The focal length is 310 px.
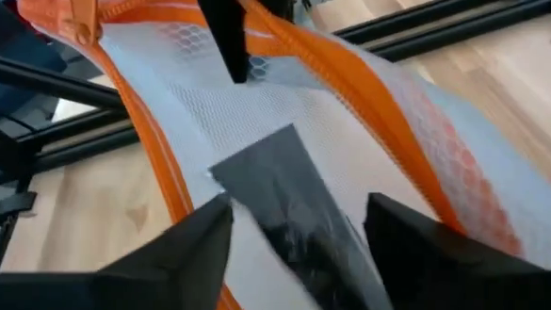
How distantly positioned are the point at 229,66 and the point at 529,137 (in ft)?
1.085

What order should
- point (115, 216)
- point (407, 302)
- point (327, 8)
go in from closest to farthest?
1. point (407, 302)
2. point (115, 216)
3. point (327, 8)

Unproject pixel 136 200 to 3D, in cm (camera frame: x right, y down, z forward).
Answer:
(-16.6, 5.4, 36.0)

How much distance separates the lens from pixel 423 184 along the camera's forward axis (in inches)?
3.25

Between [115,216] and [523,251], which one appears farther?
[115,216]

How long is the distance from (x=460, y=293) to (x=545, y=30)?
1.497 feet

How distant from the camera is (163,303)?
5.3cm

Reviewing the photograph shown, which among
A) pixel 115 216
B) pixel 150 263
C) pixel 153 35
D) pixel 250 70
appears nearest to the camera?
pixel 150 263

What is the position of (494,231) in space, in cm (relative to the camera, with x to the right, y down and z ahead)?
(5.7, 2.0, 7.9)

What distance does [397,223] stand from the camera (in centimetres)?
8.3

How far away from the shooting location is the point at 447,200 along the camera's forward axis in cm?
8.0

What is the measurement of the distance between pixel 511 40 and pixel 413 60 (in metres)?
0.115

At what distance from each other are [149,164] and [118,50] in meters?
0.274

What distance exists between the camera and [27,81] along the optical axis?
1.054 feet

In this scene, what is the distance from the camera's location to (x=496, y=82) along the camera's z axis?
0.341 m

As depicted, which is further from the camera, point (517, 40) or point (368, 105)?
point (517, 40)

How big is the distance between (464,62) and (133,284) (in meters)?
0.429

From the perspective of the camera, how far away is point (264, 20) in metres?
0.082

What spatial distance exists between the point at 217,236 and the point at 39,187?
449mm

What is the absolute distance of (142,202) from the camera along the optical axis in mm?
356

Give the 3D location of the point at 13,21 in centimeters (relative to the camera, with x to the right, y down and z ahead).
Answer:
(-123.5, -63.1, 141.1)

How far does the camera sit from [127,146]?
0.417m

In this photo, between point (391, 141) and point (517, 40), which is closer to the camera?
point (391, 141)
